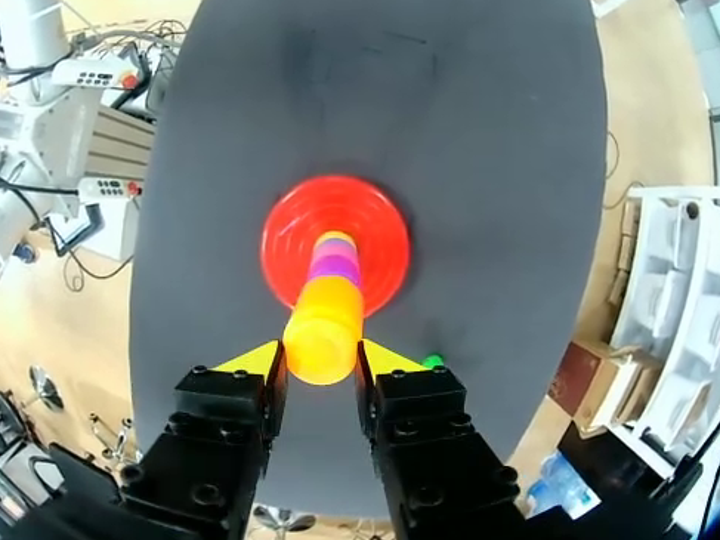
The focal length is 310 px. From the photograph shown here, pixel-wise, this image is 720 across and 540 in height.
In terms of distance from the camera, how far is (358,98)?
33.2 centimetres

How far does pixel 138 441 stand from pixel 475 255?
67.7cm

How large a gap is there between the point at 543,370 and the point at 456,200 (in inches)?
12.42

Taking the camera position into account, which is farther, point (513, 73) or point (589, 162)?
point (589, 162)

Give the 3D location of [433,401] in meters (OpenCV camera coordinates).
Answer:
(0.027, 0.048, 0.104)

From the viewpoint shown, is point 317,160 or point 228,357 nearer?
point 317,160

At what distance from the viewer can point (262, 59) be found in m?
0.31

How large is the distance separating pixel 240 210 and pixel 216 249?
59 millimetres

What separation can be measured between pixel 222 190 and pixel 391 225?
0.21m

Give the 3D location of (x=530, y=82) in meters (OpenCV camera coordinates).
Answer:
(0.248, -0.251, 0.333)

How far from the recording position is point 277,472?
0.45 metres

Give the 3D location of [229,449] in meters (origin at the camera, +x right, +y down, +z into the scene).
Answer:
(-0.039, 0.058, 0.081)

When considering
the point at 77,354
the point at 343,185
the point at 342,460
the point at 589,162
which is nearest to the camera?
the point at 343,185

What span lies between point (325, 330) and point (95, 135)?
0.52 metres

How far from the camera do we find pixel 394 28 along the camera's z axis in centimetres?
31.2

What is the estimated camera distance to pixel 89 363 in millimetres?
1199

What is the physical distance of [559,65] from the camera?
12.88 inches

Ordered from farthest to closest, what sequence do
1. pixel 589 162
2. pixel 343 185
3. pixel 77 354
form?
pixel 77 354 → pixel 589 162 → pixel 343 185

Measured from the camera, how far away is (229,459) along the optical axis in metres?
0.08

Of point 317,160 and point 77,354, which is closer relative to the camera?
point 317,160

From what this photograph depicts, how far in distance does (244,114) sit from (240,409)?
1.137ft

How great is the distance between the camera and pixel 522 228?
376 millimetres

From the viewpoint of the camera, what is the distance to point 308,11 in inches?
11.76
